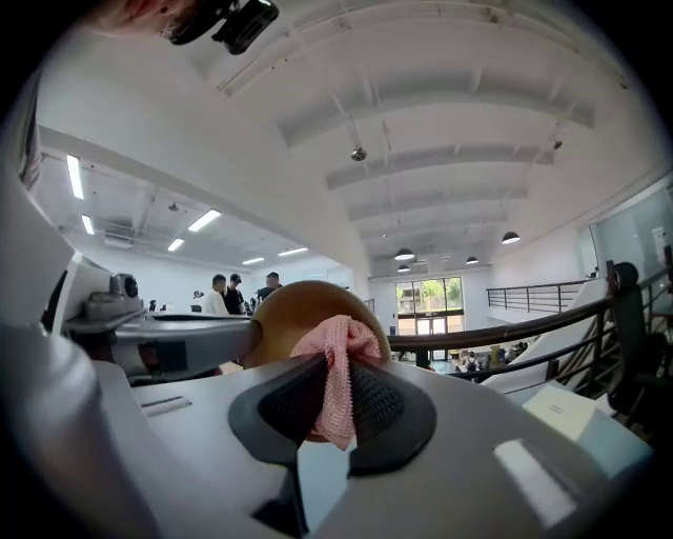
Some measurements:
Operator: closer one? the surface at (x=396, y=239) / the surface at (x=292, y=184)
Robot: The surface at (x=292, y=184).
Operator: What's the distance to the surface at (x=452, y=228) from the camera position in m? A rough figure will do.
Robot: 5.3 m.
Operator: Give me the direct distance from the surface at (x=452, y=228) to the surface at (x=381, y=199). Give it in m. A rough figure will do.
Robot: 3.4 m.
Operator: Of the surface at (x=313, y=234) and the surface at (x=381, y=199), which sits deeper in the scene?
Robot: The surface at (x=381, y=199).
Operator: Identify whichever of the surface at (x=430, y=145) and the surface at (x=206, y=173) lies farther from the camera.
Robot: The surface at (x=430, y=145).
